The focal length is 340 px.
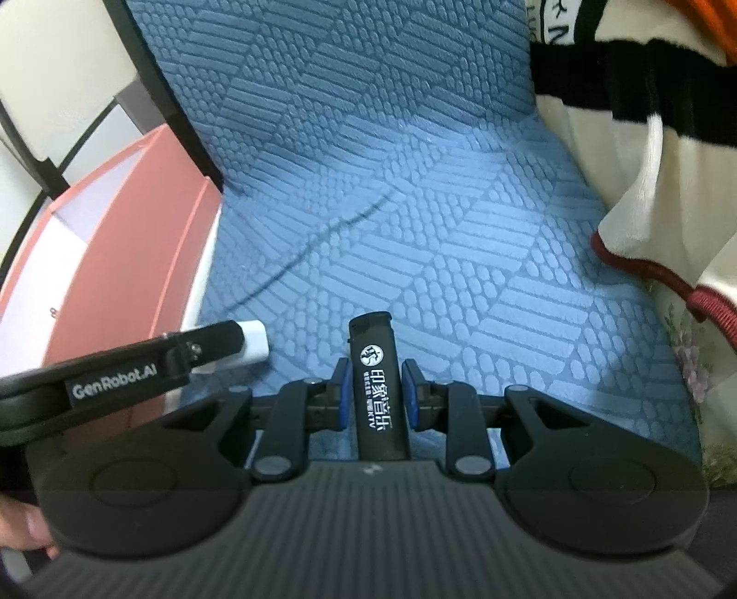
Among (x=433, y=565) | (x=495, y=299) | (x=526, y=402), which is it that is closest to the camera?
(x=433, y=565)

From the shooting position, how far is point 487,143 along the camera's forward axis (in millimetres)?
295

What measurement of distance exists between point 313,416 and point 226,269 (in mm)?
270

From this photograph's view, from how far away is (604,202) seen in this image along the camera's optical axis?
223mm

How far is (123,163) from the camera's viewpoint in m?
0.292

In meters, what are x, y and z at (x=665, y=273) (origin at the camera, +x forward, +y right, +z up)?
(0.160, 0.186, 0.012)

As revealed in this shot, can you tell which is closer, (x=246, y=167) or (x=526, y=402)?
(x=526, y=402)

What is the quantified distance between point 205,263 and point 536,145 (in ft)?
1.165

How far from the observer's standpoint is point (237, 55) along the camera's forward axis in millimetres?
221

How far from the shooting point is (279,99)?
0.260m

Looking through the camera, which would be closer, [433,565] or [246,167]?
[433,565]

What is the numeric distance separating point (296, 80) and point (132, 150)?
0.200m

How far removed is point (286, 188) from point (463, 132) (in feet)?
0.613

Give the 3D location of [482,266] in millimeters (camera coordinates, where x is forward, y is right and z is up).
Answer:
(226, 74, 17)

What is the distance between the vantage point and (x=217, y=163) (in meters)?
0.299

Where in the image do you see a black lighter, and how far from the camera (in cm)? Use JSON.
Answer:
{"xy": [378, 387], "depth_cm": 13.0}

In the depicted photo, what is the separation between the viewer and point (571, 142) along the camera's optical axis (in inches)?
9.88

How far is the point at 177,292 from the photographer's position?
0.980 ft
